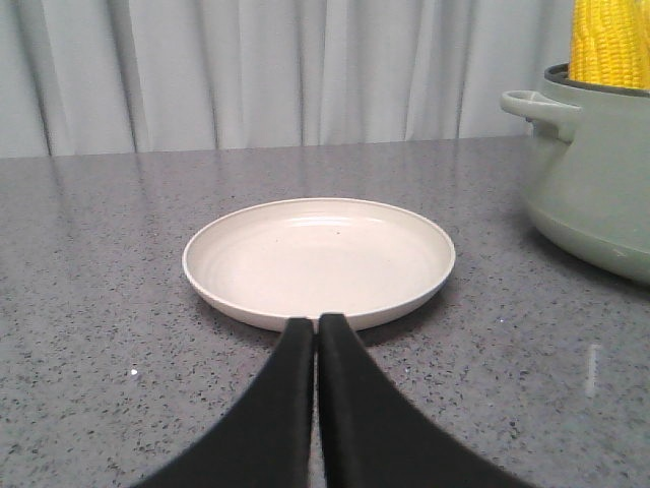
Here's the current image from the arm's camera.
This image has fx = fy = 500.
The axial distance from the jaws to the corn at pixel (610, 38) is 29.0 cm.
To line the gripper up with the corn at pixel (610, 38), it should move 22.2 cm right and 6.2 cm up.
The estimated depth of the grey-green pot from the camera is 34.4 cm.
